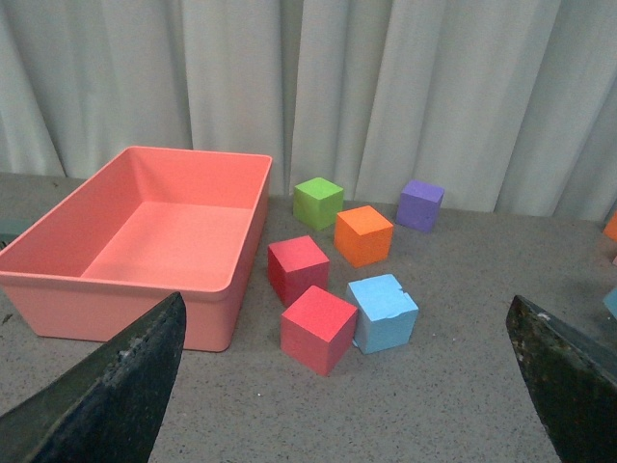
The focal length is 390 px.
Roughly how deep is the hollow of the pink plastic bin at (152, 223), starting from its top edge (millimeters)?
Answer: 100mm
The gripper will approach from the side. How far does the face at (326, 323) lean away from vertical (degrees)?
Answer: 90 deg
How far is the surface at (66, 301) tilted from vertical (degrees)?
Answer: 6 deg
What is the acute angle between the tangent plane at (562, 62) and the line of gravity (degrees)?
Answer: 0 deg
